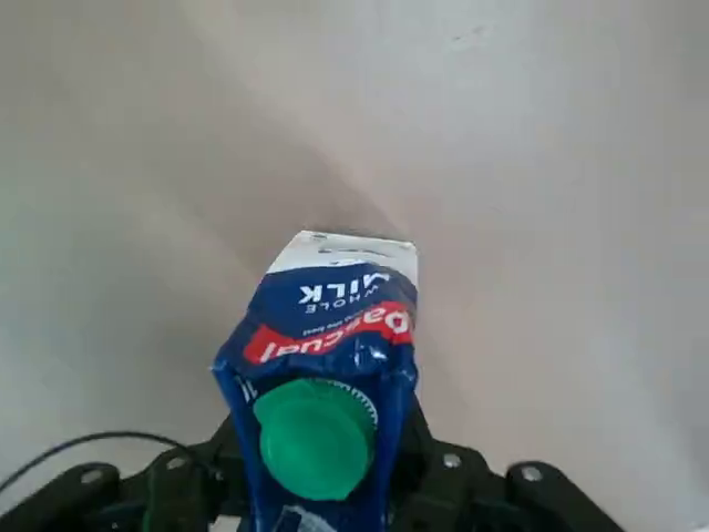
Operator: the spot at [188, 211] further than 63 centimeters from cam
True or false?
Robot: False.
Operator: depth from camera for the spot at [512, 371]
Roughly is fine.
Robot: 34 centimeters.
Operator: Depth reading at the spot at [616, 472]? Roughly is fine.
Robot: 37 centimeters.
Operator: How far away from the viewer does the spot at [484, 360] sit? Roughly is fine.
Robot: 34 centimeters.
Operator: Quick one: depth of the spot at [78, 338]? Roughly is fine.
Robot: 34 centimeters.
